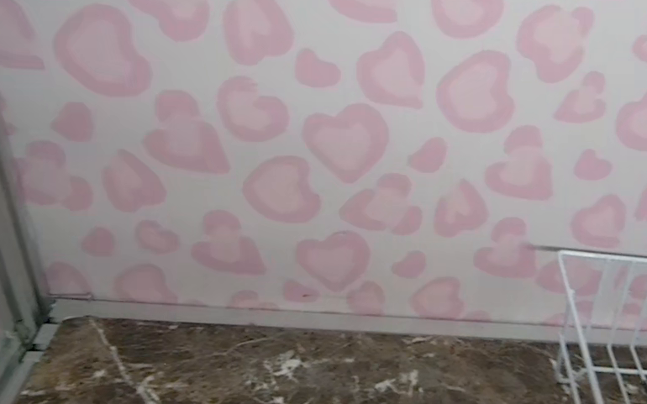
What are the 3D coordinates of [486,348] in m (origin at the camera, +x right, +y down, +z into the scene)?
(0.169, 0.139, 0.567)

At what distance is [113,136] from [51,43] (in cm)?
8.2

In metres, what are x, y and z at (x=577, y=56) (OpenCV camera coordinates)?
(0.212, -0.114, 0.436)

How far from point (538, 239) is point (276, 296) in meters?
0.275

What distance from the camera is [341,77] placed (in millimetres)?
467

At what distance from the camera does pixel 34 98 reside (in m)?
0.502

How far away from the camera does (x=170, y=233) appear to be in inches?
22.67

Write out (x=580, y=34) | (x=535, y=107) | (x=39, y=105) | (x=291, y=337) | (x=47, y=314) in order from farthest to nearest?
(x=47, y=314) > (x=291, y=337) > (x=39, y=105) > (x=535, y=107) > (x=580, y=34)

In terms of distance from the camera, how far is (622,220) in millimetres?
525

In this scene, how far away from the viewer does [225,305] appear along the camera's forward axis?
0.626m

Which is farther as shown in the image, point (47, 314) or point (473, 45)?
point (47, 314)

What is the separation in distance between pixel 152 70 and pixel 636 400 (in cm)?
52.3

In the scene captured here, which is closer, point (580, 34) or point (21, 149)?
point (580, 34)

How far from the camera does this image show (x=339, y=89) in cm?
47.4

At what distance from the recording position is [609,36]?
0.423 metres

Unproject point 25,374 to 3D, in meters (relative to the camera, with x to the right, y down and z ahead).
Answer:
(-0.251, 0.138, 0.561)

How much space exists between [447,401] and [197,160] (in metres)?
0.304

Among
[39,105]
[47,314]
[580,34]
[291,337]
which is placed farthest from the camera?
[47,314]

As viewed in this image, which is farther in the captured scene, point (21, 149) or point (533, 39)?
point (21, 149)

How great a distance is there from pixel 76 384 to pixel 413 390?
29.1 centimetres

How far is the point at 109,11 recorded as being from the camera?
1.485 ft

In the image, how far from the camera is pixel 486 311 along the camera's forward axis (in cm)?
60.6

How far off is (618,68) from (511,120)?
100mm
